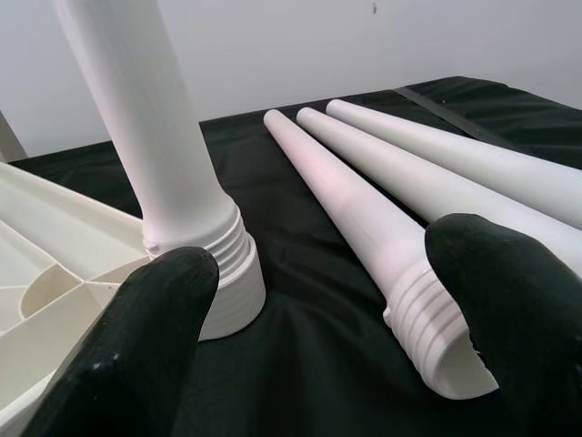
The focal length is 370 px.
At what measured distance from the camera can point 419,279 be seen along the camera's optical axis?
0.444 feet

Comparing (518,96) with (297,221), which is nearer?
(297,221)

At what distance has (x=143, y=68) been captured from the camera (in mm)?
127

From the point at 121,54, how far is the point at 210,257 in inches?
3.02

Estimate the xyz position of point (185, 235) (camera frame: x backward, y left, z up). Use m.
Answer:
(-0.158, 0.046, -0.010)

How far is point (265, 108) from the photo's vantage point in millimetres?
506

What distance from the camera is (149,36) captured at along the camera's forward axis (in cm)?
12.6

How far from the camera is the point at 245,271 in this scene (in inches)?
7.10

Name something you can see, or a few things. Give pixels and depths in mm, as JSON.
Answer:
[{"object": "legs", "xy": [399, 182], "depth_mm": 248}]

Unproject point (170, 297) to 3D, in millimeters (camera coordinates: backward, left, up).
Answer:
(-73, 24, -17)

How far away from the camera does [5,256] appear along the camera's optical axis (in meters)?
0.27

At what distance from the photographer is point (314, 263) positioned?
0.23 m

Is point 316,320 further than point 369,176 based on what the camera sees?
No

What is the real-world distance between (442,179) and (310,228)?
0.10 meters

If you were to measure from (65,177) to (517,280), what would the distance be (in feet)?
1.67

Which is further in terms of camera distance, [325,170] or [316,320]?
[325,170]

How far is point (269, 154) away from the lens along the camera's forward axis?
1.364 ft
